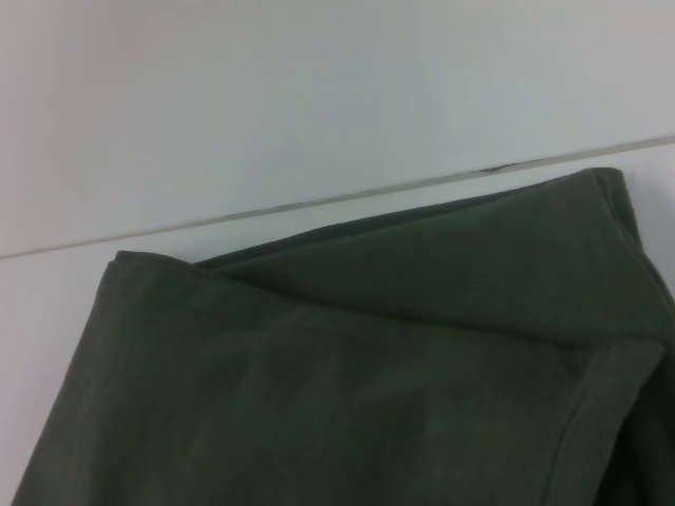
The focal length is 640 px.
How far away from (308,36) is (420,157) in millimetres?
142

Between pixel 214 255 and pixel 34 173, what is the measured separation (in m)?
0.199

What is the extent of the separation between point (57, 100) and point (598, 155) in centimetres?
40.6

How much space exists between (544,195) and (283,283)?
12.3 centimetres

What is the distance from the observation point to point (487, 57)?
0.334m

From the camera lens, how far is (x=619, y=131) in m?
0.279

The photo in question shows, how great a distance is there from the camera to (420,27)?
0.368m

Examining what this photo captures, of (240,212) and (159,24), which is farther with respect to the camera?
(159,24)

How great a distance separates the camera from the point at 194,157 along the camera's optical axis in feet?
1.290

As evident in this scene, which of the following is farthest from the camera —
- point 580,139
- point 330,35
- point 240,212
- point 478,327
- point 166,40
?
point 166,40

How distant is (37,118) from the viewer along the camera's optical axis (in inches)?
19.64

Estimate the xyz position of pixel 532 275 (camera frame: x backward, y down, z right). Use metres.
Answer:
(-0.252, 0.008, 0.074)

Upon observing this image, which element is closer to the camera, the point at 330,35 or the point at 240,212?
the point at 240,212

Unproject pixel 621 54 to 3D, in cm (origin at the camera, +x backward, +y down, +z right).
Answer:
(-29.9, -9.3, 12.9)

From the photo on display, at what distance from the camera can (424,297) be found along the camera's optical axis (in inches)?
10.52

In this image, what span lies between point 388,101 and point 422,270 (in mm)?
117

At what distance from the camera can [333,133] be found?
353 millimetres

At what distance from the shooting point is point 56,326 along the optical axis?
36.5cm

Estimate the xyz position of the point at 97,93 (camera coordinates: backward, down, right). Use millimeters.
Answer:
(-480, -121, -183)

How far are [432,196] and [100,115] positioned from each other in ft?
0.913

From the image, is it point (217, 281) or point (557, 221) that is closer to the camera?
point (557, 221)

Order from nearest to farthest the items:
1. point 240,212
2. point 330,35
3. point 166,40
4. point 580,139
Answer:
point 580,139 < point 240,212 < point 330,35 < point 166,40

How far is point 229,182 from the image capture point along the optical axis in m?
0.367
